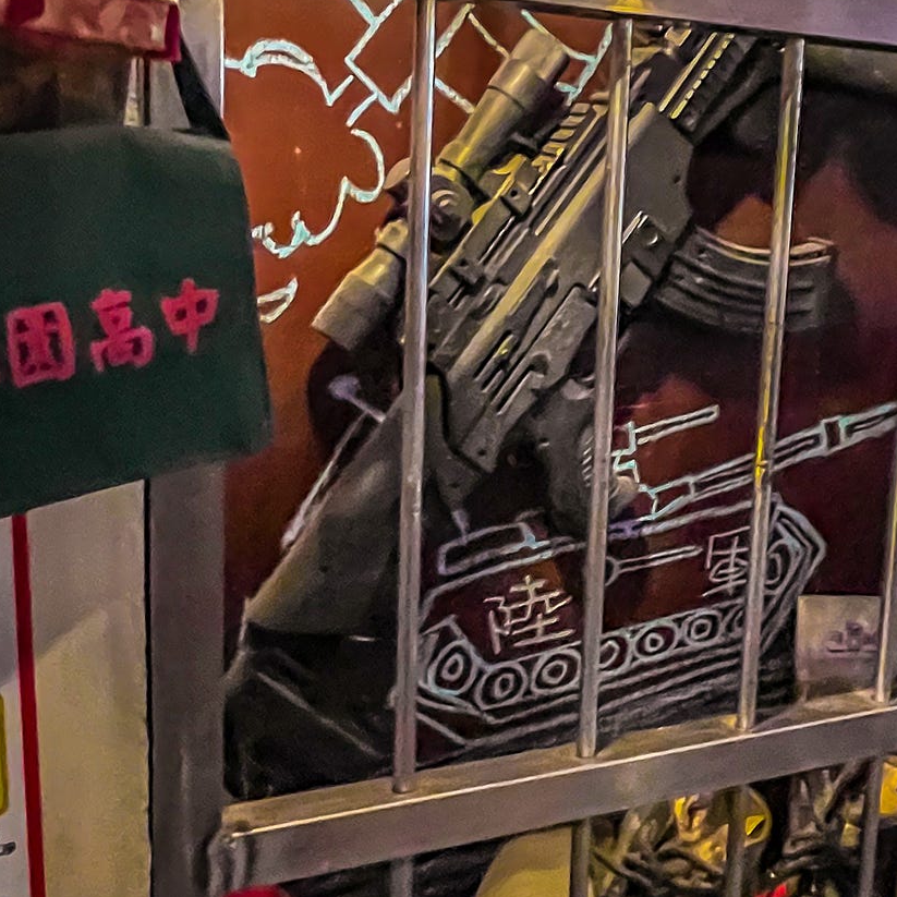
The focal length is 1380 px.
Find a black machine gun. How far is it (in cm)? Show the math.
Position in the image: (525, 299)
Edge pixels: (273, 632), (729, 32)
Span in the image = √((729 - 273)² + (632 - 32)²) = 754 px
Real span ≈ 54.7 cm
Distance = focal length · real span / span in the image = 1380 · 54.7 / 754 = 100.1 cm
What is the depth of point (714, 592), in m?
1.118
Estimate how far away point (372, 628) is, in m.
0.998
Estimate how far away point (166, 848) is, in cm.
81.3
